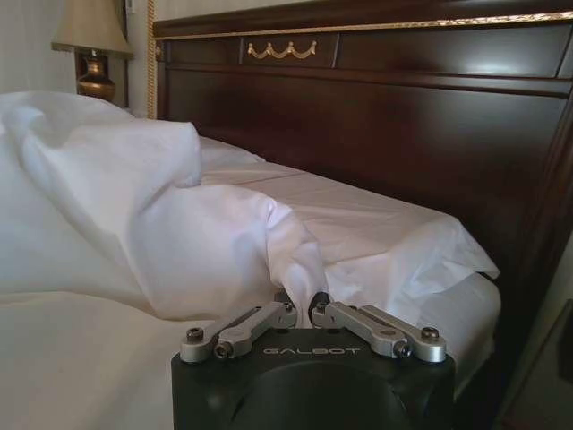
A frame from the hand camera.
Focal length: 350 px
<question>in the picture how much farther away the spot at (91, 73) is than the spot at (223, 30)
Report lengths in cm.</question>
<answer>Roughly 64.7 cm farther from the camera.</answer>
<question>in the picture how much farther away the spot at (40, 76) is than the spot at (547, 279)
Report lengths in cm.</question>
<answer>Roughly 215.5 cm farther from the camera.</answer>
<question>Has the spot at (335, 149) got more than 50 cm of space between it and the camera? Return a boolean.</question>
<answer>True</answer>
<question>Tell me if the spot at (329, 148) is beyond 200 cm from the camera. Return a boolean.</question>
<answer>False</answer>
